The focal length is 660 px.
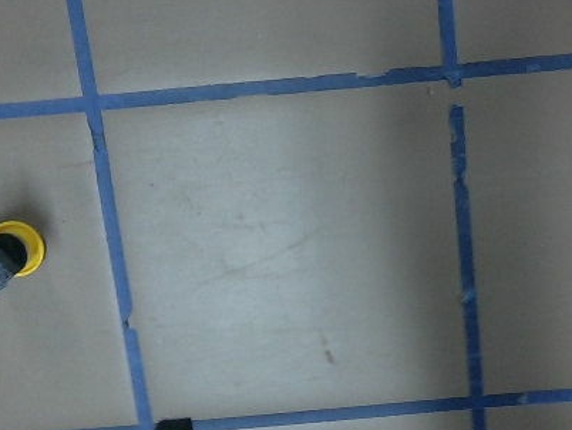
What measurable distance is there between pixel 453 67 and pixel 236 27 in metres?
0.132

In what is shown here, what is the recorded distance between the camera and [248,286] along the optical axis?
1.416 ft

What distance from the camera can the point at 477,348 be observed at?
1.436 ft

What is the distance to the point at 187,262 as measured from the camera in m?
0.429

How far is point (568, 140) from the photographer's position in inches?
15.70

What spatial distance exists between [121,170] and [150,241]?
0.048 m

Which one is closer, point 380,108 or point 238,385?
point 380,108

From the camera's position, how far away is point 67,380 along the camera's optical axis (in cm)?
45.3

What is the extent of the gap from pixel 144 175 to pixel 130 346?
11.5 cm

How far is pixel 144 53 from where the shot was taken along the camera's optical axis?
395mm

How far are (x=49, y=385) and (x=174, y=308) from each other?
0.100 meters

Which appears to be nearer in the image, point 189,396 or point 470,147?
point 470,147

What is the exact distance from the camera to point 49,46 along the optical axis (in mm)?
397

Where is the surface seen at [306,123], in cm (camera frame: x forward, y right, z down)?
(40.3, 1.3, -5.6)

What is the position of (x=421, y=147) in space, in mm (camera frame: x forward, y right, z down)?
(403, 84, -42)

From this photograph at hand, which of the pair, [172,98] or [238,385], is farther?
[238,385]

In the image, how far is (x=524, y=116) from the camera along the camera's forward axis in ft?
1.299

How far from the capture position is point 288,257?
0.425 meters

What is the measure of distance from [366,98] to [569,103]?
12.6cm

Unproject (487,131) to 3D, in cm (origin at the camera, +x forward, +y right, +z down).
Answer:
(39.9, 12.5, -5.2)

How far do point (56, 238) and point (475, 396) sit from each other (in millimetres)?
295
